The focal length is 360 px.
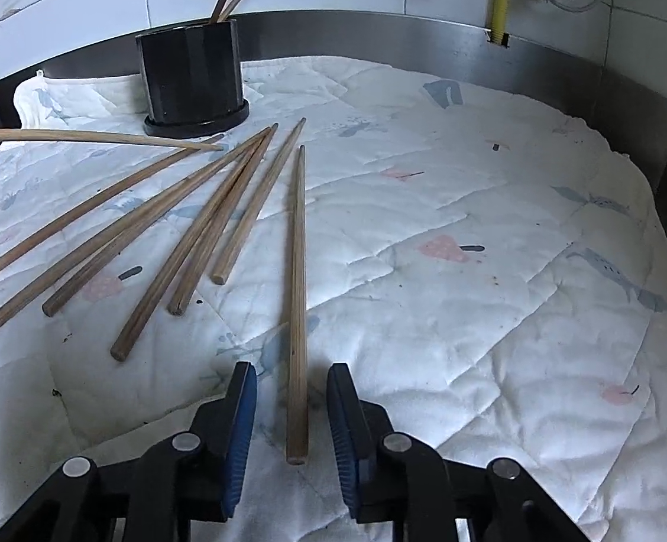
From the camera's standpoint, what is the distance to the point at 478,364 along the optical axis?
0.133m

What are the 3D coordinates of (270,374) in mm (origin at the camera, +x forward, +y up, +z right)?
(128, -38, -23)

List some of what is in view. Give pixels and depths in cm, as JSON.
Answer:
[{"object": "single long wooden chopstick", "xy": [297, 295], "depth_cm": 15.4}, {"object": "white quilted cloth", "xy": [492, 282], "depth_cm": 16.9}]

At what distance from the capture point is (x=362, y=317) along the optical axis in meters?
0.150

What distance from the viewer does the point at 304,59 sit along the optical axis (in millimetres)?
383

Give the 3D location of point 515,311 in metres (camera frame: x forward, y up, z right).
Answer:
(0.155, -0.018, 0.086)

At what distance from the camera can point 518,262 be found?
7.22 inches

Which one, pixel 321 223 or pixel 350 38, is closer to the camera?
pixel 321 223

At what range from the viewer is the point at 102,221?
205 mm

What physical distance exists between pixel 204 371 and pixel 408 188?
0.177 metres

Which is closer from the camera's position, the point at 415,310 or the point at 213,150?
the point at 415,310

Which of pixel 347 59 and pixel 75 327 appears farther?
pixel 347 59

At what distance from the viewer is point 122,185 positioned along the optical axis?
0.236 m

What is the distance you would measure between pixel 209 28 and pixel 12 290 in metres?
0.268

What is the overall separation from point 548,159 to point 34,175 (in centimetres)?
51.8

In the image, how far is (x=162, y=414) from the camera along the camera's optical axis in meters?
0.111

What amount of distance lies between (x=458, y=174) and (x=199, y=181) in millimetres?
193

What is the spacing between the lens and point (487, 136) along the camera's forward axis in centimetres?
33.0
